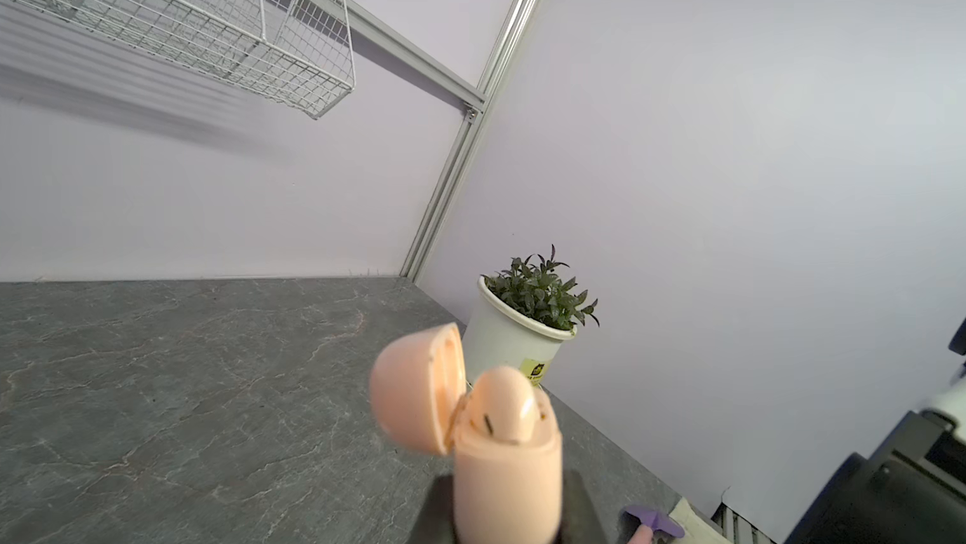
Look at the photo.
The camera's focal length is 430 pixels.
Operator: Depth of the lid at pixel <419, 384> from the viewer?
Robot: roughly 8.2 centimetres
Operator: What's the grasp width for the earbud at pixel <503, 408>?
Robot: roughly 1.3 centimetres
